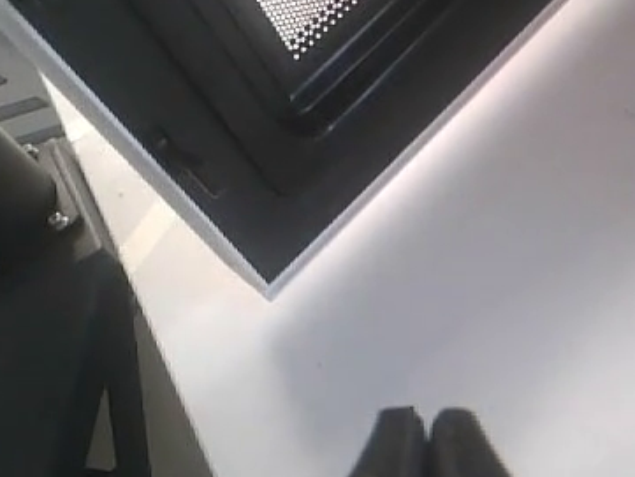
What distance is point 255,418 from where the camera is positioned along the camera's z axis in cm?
34.5

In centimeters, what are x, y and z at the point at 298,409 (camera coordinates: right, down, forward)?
(-0.7, 6.6, 33.9)

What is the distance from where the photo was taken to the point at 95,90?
0.964 ft

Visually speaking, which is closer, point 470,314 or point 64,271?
point 470,314

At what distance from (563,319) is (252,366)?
13.0cm

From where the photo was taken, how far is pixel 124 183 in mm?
481

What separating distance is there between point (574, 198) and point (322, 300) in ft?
0.371

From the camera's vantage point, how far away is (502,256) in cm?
34.1

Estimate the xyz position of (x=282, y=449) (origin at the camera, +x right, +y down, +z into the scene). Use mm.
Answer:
(-13, 80, 330)

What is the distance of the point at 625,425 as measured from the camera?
278 mm

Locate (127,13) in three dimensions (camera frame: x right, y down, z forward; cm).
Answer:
(-6.0, -7.2, 28.8)

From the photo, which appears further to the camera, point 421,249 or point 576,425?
point 421,249

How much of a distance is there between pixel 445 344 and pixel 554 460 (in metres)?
0.064

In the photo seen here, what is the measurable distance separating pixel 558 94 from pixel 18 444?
0.909 ft

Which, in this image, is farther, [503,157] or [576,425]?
[503,157]

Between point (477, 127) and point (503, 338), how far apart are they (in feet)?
0.383

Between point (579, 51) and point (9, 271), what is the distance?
29.6cm

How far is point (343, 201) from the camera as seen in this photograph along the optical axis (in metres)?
0.365

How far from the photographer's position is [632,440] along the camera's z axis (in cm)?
27.3

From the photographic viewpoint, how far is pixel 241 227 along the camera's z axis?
0.345 meters

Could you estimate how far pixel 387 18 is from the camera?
13.48 inches
